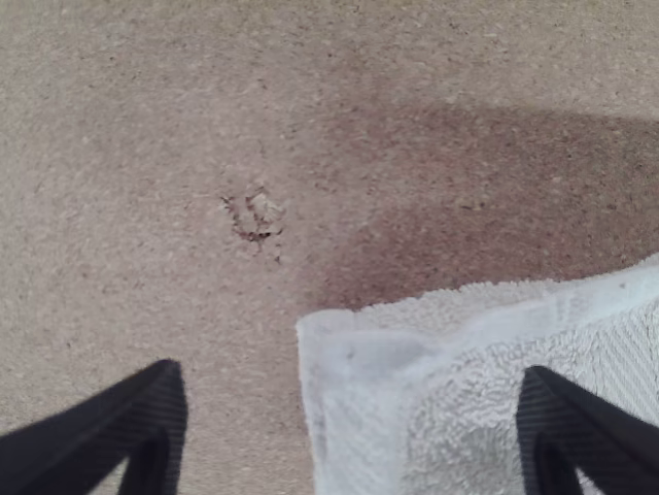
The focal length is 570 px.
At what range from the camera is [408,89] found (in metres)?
0.130

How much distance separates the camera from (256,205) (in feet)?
0.437

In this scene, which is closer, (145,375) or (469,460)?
(145,375)

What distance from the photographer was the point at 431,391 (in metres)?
0.145

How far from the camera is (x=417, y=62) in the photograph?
5.08 inches

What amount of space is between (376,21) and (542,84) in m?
0.044

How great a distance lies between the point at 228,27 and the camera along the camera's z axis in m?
0.125

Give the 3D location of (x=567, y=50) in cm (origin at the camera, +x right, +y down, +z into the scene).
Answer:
(5.5, -5.4, 13.0)

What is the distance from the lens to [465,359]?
0.472ft

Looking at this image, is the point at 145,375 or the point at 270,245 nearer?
the point at 145,375

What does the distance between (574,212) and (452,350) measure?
1.87 inches

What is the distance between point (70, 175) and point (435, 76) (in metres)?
0.096

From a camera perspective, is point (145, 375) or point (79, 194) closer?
point (145, 375)

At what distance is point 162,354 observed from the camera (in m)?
0.138

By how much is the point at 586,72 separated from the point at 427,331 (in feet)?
0.262

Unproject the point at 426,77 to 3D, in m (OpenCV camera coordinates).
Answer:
(0.017, -0.043, 0.130)

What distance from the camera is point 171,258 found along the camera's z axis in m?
0.134

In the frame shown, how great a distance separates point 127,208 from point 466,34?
0.311 feet

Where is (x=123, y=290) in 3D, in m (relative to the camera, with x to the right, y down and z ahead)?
(-0.059, 0.008, 0.135)

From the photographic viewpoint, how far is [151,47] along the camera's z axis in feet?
0.411

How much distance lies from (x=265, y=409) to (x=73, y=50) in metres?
0.109
